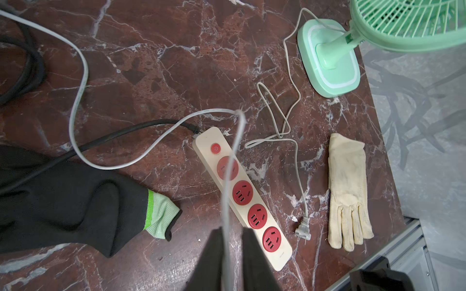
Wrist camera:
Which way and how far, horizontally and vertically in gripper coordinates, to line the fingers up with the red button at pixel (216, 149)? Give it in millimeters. 25 to the left and 34 down
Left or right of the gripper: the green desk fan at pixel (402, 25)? right
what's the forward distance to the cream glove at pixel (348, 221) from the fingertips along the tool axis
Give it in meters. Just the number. 0.196
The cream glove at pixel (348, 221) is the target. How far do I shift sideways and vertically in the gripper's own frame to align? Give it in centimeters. 26.7 to the right and 22.7 down
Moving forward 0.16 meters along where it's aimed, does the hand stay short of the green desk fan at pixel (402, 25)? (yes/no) Yes.
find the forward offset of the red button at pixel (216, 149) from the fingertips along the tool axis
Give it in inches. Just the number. 6.5
